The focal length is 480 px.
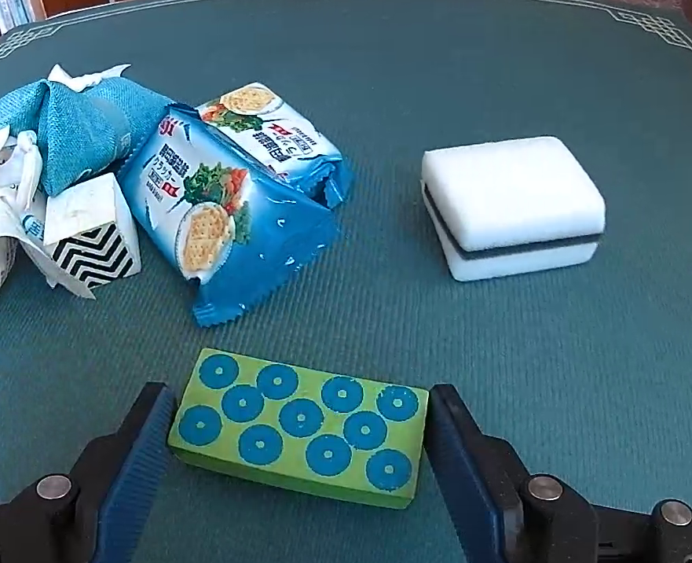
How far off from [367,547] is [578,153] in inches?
7.90

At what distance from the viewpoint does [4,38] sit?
406mm

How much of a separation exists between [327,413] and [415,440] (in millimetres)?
22

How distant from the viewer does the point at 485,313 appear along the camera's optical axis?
0.161m

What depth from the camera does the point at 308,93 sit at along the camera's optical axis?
0.839 feet

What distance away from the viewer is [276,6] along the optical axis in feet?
1.160

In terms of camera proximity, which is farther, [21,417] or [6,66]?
[6,66]

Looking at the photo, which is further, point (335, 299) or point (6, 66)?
point (6, 66)

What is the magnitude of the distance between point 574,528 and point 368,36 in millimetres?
317

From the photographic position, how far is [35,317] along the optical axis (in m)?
0.163

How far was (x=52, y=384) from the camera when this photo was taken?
0.145m

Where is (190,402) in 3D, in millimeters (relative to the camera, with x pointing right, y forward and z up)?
(-38, 113, -30)

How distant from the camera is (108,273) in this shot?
0.555ft

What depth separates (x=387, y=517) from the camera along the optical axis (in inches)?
4.72

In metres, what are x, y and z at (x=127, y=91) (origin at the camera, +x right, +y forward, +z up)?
(-0.103, 0.201, 0.091)

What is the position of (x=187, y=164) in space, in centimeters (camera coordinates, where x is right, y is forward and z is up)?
(-5.8, 16.7, 4.3)

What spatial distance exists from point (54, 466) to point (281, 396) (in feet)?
0.275

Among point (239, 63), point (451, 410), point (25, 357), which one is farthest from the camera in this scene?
point (239, 63)

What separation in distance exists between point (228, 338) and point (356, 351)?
0.141ft

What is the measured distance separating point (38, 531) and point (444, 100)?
0.256m

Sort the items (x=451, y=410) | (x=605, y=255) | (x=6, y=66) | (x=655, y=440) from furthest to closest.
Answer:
1. (x=6, y=66)
2. (x=605, y=255)
3. (x=655, y=440)
4. (x=451, y=410)

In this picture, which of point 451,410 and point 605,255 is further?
point 605,255

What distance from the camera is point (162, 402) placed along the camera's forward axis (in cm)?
10.6
